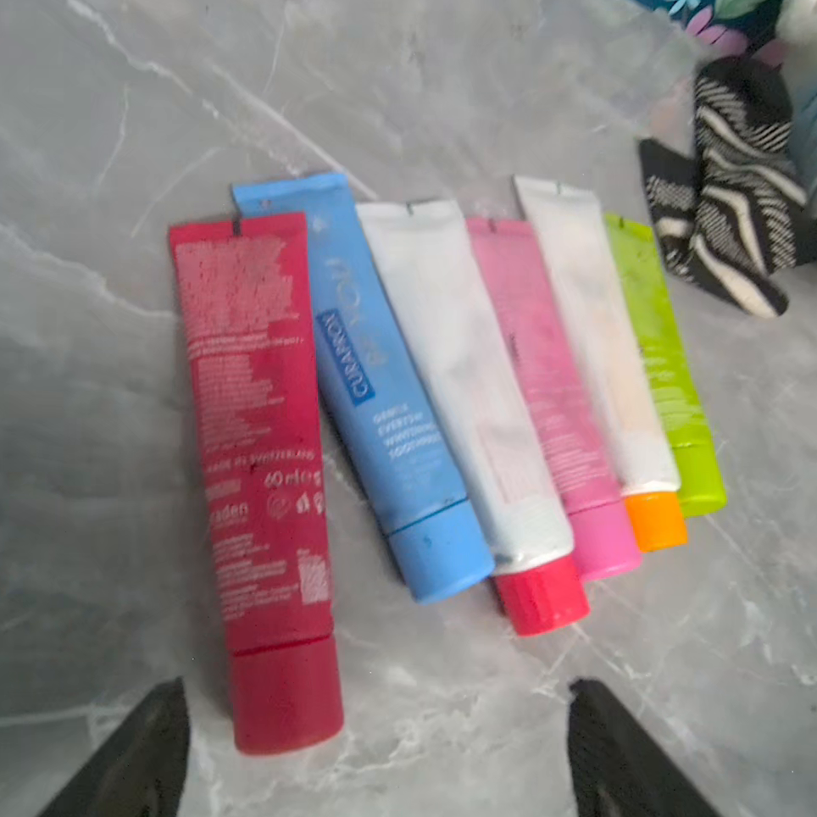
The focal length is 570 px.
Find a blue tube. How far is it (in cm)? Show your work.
Position in the image: (385, 403)
Edges: (286, 181), (449, 596)
Apparent span = sqrt((449 - 286)^2 + (596 - 181)^2) = 446 px
True span: about 14.6 cm
Distance from the camera = focal length * true span / apparent span = 570 * 14.6 / 446 = 18.7 cm
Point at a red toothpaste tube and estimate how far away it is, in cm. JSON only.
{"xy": [258, 438], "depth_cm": 16.0}
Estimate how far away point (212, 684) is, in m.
0.155
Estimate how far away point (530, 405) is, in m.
0.214
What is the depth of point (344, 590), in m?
0.180
